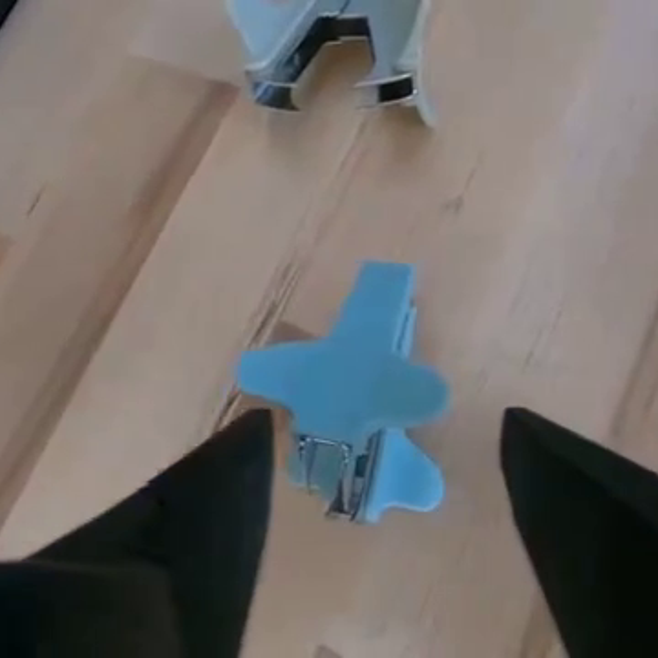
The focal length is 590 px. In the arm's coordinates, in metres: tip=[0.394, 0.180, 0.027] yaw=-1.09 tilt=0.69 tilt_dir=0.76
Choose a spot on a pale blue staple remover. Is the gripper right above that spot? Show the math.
Pale blue staple remover: at (357, 392)
Going straight down, the gripper lands at: (398, 429)
Error right in the picture ≈ -0.006 m
Error up in the picture ≈ 0.005 m
Picture right, in the arm's axes = (cos(yaw), sin(yaw)) = (cos(-1.09), sin(-1.09)) = (0.462, -0.887)
Picture up, in the arm's axes = (-sin(yaw), cos(yaw)) = (0.887, 0.462)
Move = error right * picture right + error up * picture up = -0.006 * (0.462, -0.887) + 0.005 * (0.887, 0.462) = (0.002, 0.008) m
Goal = tip + move = (0.394, 0.180) + (0.002, 0.008) = (0.396, 0.188) m
Distance to move = sqrt(0.002^2 + 0.008^2) = 0.008 m
Lined up (within 0.02 m)? 0.008 < 0.02, so yes
